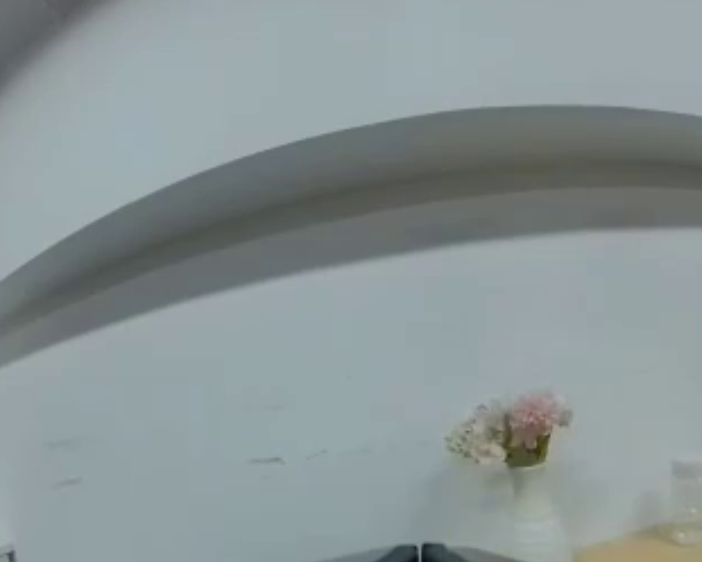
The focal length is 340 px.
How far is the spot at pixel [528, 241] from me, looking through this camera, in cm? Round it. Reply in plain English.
In this image, the depth of the spot at pixel [528, 241] is roughly 59 centimetres.
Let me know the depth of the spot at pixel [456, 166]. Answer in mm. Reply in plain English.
From the lens, the spot at pixel [456, 166] is about 648 millimetres away.
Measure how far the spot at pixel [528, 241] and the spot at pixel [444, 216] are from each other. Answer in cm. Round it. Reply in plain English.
The actual distance between the spot at pixel [528, 241] and the spot at pixel [444, 216] is close to 16 centimetres.
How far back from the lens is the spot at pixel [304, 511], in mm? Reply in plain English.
The camera sees the spot at pixel [304, 511] at a depth of 516 millimetres.
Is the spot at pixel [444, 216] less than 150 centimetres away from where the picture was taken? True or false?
True
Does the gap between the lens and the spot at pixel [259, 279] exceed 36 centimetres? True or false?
True
